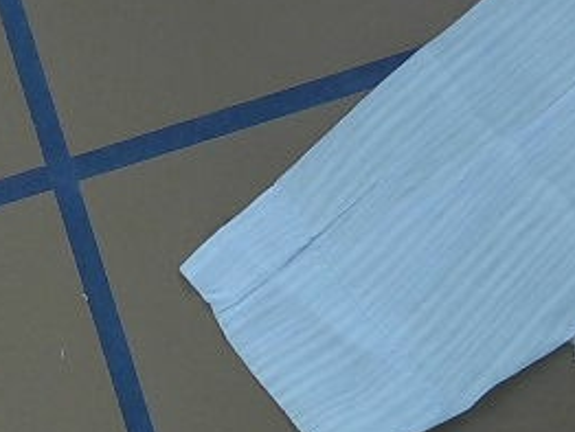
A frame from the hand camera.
how about the surface at (299, 47), is it farther than 90 centimetres from the camera
Write 1 for yes and 0 for no.
=> 0
distance the surface at (115, 73) and the surface at (393, 376)
Measure in centimeters. A rough figure will do. Digits only.
=> 16
Say the depth of the surface at (393, 376). Measure in centimeters. A rough figure will do. Digits only.
=> 40
What's the distance to the surface at (5, 117) from the camera position? Measure in centimeters. A rough figure will do. Digits only.
=> 40
How distant is the surface at (5, 117) from the surface at (154, 152)? Measure in centimeters. A rough figure will do. Digits only.
=> 6
